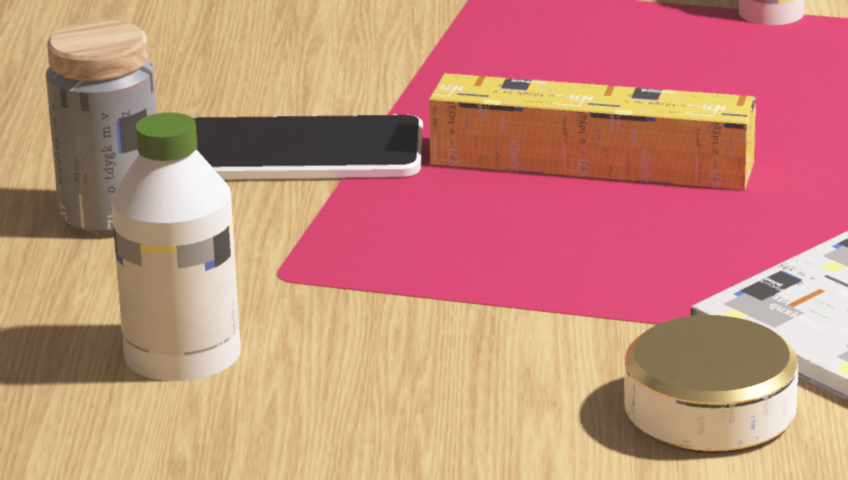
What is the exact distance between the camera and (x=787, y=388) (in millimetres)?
1384

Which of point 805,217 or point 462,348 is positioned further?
point 805,217

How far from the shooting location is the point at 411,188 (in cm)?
165.3

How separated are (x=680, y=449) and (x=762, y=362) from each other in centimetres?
5.9

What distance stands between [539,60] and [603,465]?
491mm

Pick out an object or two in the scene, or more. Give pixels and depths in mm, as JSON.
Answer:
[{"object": "box", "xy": [593, 131], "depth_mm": 1645}, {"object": "bottle", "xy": [175, 256], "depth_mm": 1428}]

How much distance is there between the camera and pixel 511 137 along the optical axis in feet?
5.44

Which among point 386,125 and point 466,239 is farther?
point 386,125

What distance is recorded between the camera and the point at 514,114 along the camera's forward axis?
1652mm

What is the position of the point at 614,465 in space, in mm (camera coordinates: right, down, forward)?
(92, 109, 1377)

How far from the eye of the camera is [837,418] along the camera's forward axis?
1.41 m

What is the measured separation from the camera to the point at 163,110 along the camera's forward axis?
1.76 m

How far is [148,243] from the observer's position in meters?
1.43

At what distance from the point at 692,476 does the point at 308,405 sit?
202 mm

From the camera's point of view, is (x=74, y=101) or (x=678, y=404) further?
(x=74, y=101)

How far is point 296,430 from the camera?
4.640ft

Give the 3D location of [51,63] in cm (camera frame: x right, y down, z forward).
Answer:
(-20.6, -9.8, 157.6)

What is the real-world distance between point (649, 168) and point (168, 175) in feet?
1.12
